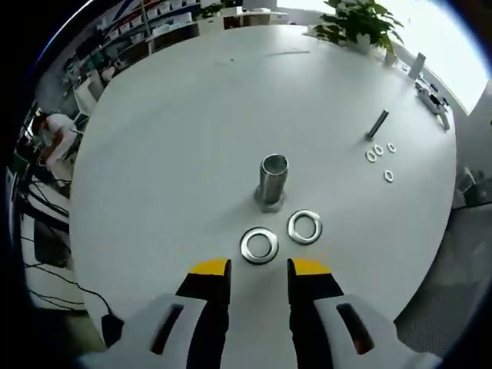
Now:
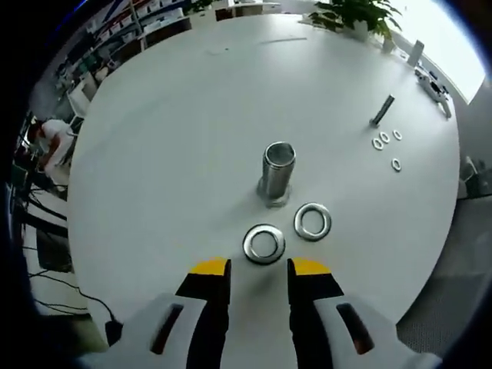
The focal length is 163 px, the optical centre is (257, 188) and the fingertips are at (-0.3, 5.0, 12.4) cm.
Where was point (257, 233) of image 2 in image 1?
[252, 235]
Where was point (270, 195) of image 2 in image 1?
[265, 201]
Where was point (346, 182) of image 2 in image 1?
[338, 192]
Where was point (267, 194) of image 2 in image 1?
[264, 200]
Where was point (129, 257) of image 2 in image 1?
[131, 256]
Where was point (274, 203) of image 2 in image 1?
[269, 208]
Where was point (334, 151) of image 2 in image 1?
[328, 163]
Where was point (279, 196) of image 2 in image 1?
[274, 202]
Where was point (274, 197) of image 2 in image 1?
[269, 203]
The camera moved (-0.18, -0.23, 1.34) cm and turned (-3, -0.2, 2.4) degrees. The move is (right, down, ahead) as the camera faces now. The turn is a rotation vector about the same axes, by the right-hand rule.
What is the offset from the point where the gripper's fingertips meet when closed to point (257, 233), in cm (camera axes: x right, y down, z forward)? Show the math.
In image 1: (252, 235)
Lens distortion: small
Corrected for the turn = (252, 235) rotated by (3, 0.2, -2.4) degrees = (254, 226)
Parallax in y = 226 − 233 = -7 px, too small to triangulate
Depth ≈ 13.8 cm
Right of the camera = (x − centre x) × depth / focal length = (257 − 257) × 13.8 / 163 = 0.0 cm
Down from the camera = (y − centre y) × depth / focal length = (233 − 188) × 13.8 / 163 = 3.8 cm
From the fingertips = (right, down, depth) − fingertips = (0.0, 3.8, 13.8) − (-0.3, 5.0, 12.4) = (0.3, -1.2, 1.4) cm
Between the fingers? maybe
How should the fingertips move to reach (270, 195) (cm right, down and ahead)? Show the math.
In image 1: (265, 201)
Lens distortion: small
Corrected for the turn = (265, 201) rotated by (3, 0.2, -2.4) degrees = (266, 192)
Parallax in x = 266 − 270 = -4 px, too small to triangulate
Depth ≈ 13.3 cm
Right of the camera = (x − centre x) × depth / focal length = (270 − 257) × 13.3 / 163 = 1.1 cm
Down from the camera = (y − centre y) × depth / focal length = (195 − 188) × 13.3 / 163 = 0.6 cm
From the fingertips = (right, down, depth) − fingertips = (1.1, 0.6, 13.3) − (-0.3, 5.0, 12.4) = (1.4, -4.4, 0.9) cm
Between the fingers? no
